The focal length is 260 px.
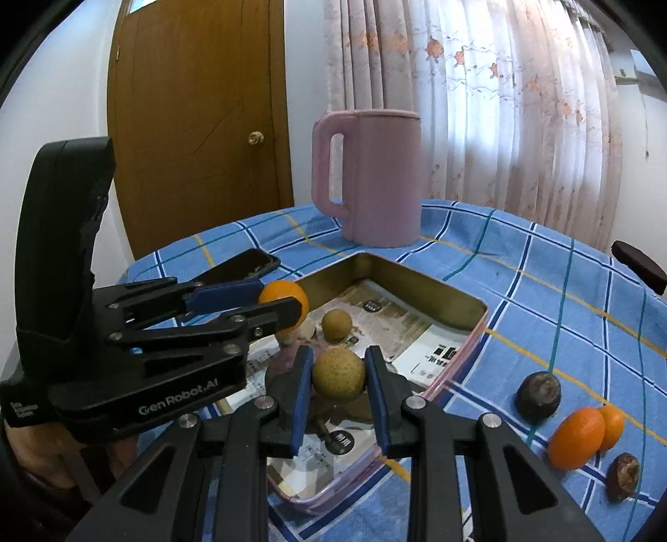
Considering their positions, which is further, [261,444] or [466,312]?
[466,312]

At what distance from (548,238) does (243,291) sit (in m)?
0.419

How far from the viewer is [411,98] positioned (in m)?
0.758

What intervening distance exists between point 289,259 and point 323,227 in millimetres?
123

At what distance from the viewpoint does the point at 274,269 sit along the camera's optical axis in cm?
34.1

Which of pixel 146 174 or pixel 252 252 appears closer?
pixel 252 252

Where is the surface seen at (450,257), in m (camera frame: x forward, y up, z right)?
(0.353, 0.044, 0.170)

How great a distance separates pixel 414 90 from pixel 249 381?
1.097 metres

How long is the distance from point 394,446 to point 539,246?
38.8 cm

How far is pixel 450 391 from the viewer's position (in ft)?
0.558

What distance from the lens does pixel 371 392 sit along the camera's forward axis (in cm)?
9.4

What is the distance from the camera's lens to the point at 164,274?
312mm

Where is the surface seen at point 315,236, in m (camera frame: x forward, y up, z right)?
(0.431, 0.086, -0.036)

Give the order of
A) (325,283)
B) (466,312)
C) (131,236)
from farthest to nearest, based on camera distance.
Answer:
(131,236), (325,283), (466,312)

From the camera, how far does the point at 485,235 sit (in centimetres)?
35.6

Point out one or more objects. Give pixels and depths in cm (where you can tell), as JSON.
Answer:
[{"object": "dark round fruit", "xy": [538, 394], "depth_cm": 12.9}, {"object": "yellow-green round fruit", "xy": [339, 374], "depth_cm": 10.2}, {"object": "desk", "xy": [563, 292]}, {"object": "pink jug", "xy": [375, 179], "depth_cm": 34.6}]

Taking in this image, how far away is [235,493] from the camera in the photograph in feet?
0.134

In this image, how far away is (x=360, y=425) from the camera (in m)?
0.152
